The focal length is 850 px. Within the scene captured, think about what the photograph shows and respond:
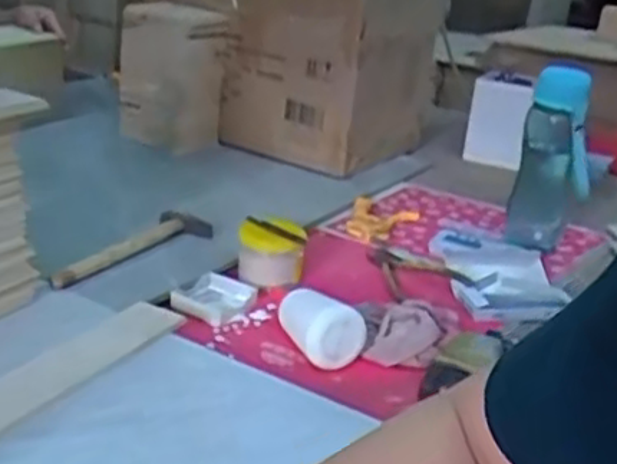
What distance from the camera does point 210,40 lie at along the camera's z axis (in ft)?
4.515

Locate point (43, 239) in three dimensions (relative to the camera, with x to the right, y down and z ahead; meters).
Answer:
(-0.365, 0.010, 1.144)

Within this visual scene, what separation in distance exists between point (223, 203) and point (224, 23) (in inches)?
11.96

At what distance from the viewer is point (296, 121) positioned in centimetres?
139.2

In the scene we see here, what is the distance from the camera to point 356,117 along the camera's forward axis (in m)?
1.343

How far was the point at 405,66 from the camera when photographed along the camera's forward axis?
143.1 cm

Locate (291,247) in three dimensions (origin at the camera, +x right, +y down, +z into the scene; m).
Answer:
(-0.020, 0.019, 0.983)

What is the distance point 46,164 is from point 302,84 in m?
0.418

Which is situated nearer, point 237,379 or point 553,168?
point 237,379

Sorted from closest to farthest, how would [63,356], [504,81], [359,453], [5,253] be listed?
[359,453] < [63,356] < [5,253] < [504,81]

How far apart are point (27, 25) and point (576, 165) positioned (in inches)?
38.51

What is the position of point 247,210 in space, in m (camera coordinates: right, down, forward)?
(-0.095, -0.033, 1.313)

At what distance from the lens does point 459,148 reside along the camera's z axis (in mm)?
1604

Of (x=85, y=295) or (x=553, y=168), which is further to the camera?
(x=553, y=168)

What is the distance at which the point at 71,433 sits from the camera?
2.168ft

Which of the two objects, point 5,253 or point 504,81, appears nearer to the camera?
point 5,253

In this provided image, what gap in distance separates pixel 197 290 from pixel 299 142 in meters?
0.506

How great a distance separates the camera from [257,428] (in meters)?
0.693

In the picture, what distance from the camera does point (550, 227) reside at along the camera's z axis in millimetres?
1200

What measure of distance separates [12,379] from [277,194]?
68.3 cm

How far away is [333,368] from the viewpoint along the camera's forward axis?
0.832 meters

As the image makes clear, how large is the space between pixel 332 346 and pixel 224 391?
127 mm

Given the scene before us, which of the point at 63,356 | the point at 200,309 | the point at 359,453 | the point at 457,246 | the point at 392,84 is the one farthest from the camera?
the point at 392,84
